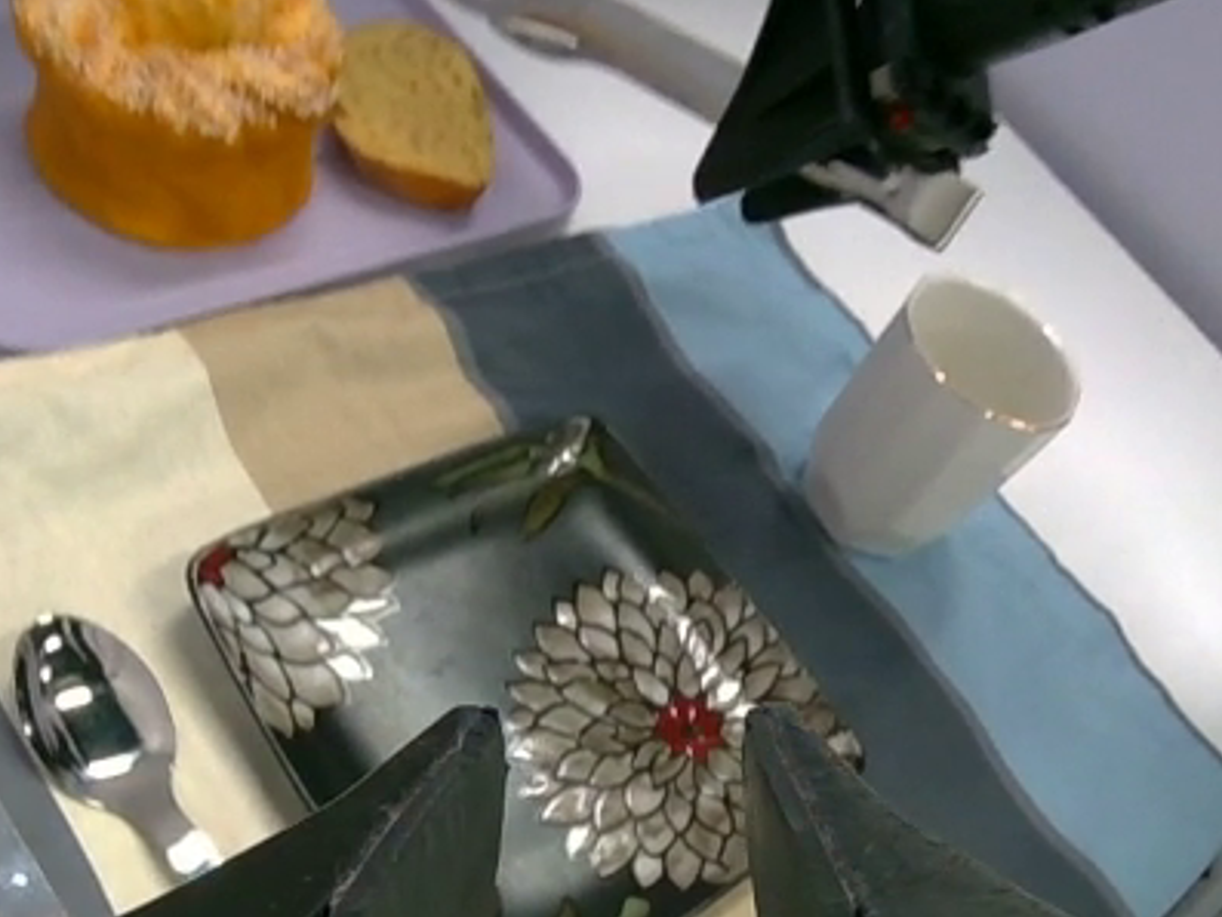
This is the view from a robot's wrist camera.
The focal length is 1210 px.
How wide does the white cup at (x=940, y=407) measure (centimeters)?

7.7 cm.

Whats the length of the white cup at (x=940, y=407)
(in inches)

4.9 in.

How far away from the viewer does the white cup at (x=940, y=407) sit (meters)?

0.470 m.

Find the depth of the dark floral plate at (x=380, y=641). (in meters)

0.425 m.

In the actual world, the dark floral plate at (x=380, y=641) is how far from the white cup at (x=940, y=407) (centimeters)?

23.1 cm.

